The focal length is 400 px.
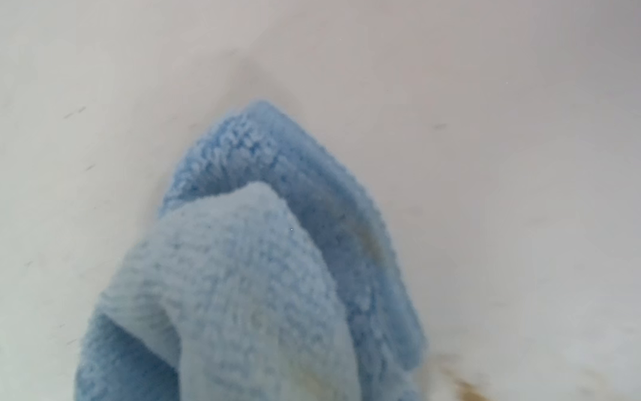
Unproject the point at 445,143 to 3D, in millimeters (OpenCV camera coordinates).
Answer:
(34, -15, 116)

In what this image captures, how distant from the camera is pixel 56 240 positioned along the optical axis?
4.38 inches

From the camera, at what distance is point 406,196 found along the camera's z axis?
117 mm

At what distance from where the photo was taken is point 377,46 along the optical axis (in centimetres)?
11.4

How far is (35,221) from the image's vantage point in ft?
0.363

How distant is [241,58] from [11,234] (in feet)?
0.276

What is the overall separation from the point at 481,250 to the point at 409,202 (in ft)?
0.076

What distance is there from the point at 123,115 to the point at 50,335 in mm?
65

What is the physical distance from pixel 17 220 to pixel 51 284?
21 millimetres

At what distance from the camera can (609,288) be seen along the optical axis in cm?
12.1

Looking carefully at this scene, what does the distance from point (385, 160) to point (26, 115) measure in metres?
0.105

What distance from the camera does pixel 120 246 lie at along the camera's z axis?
4.43 inches

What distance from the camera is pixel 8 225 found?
0.110m

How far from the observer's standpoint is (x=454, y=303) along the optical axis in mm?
119

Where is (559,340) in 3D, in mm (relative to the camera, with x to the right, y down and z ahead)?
(65, 36, 121)

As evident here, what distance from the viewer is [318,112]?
11.4 centimetres

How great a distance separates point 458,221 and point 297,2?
72mm

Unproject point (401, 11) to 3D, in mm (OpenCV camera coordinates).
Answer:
(22, -49, 114)
